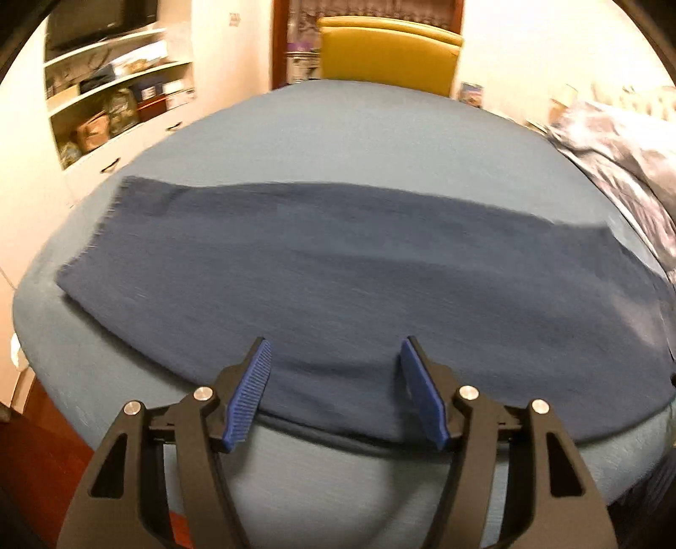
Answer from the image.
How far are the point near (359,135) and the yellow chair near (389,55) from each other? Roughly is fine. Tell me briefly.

approx 1245 millimetres

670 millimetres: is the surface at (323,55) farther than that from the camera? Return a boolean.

true

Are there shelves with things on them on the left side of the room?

Yes, there are.

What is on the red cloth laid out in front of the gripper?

The cloth in front of the gripper is dark blue, not red, and nothing is resting on it.

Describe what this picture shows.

A two-fingered gripper points at a piece of fabric spread over a padded light blue surface in a room with shelves, a chair-like back and some bedding.

